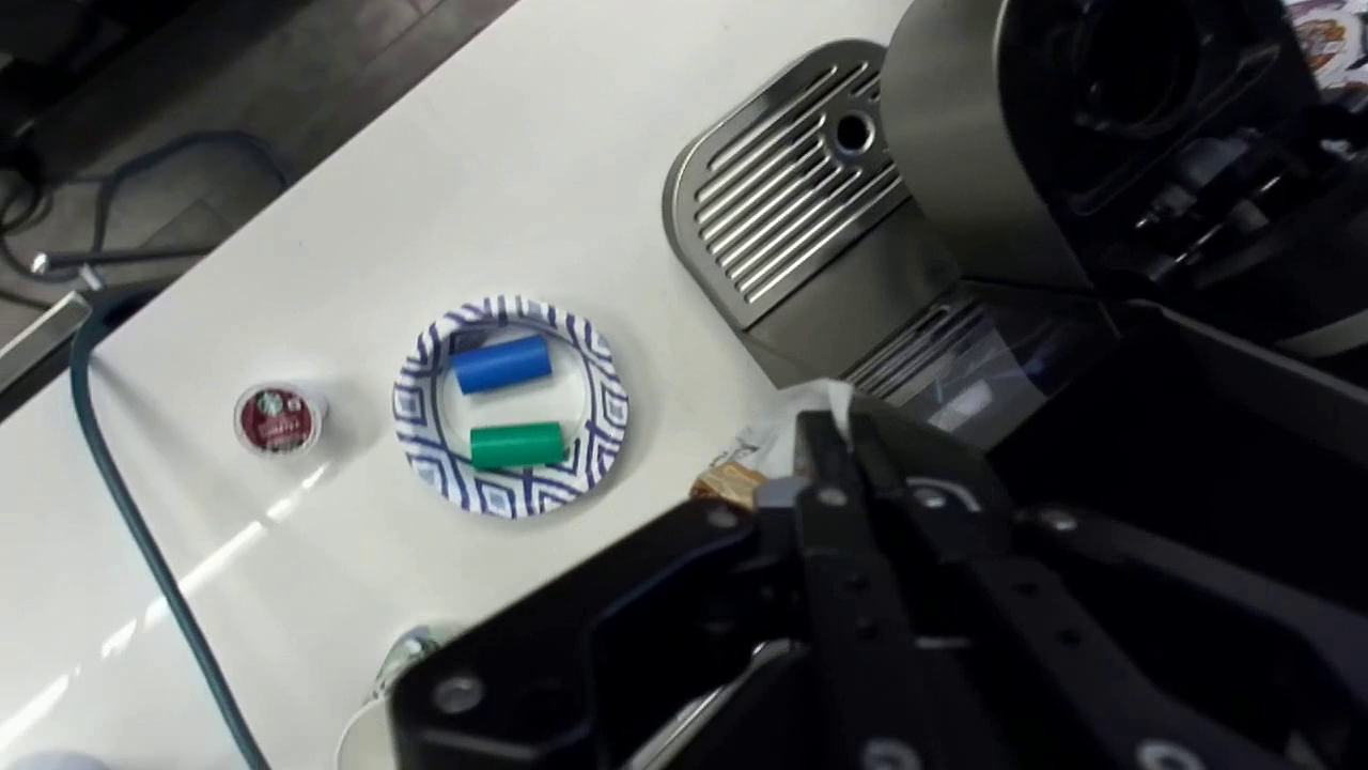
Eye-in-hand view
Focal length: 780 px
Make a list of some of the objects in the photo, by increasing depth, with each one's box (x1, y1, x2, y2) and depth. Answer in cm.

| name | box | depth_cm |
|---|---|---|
| silver coffee machine | [664, 0, 1368, 458] | 35.8 |
| patterned paper bowl | [392, 295, 628, 519] | 51.1 |
| blue cylinder | [451, 335, 551, 395] | 51.7 |
| green cylinder | [470, 422, 564, 468] | 53.3 |

